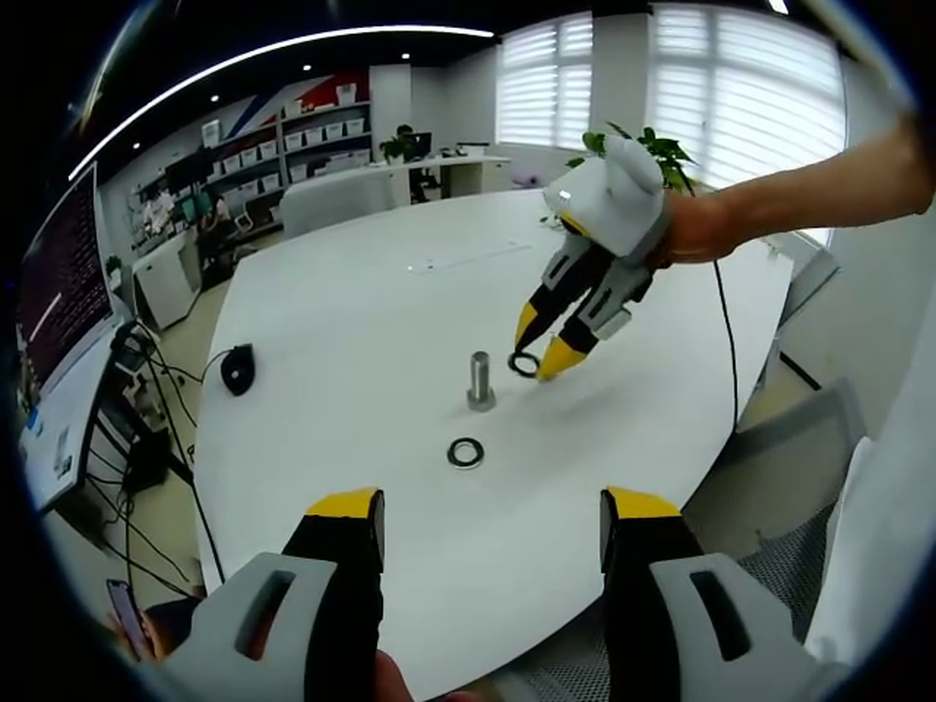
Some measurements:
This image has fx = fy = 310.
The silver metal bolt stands 2.6 in high.
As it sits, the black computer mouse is 1.3 in tall.
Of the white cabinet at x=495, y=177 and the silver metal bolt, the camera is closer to the silver metal bolt.
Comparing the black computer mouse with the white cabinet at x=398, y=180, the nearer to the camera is the black computer mouse.
